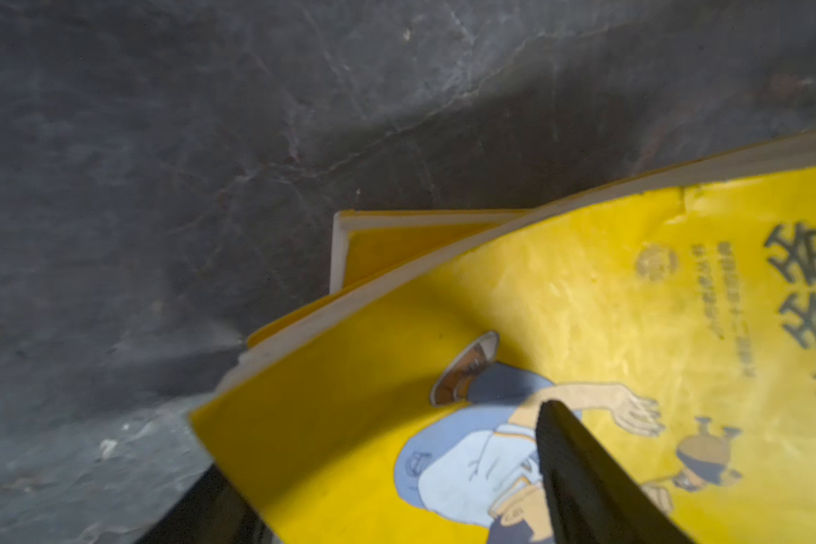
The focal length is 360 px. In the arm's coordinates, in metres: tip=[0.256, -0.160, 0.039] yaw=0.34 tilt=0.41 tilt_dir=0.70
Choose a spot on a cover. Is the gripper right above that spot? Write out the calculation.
Cover: at (555, 321)
Going straight down, the gripper lands at: (404, 429)
Error right in the image ≈ 0.039 m
Error up in the image ≈ 0.026 m
Image right, in the arm's axes = (cos(yaw), sin(yaw)) = (cos(0.34), sin(0.34)) = (0.943, 0.333)
Image up, in the arm's axes = (-sin(yaw), cos(yaw)) = (-0.333, 0.943)
Move = error right × image right + error up × image up = 0.039 × (0.943, 0.333) + 0.026 × (-0.333, 0.943) = (0.028, 0.038) m
Goal = tip + move = (0.256, -0.160) + (0.028, 0.038) = (0.284, -0.122) m
Distance to move = √(0.028² + 0.038²) = 0.047 m
Lined up (within 0.02 m)? 0.047 ≥ 0.02, so no
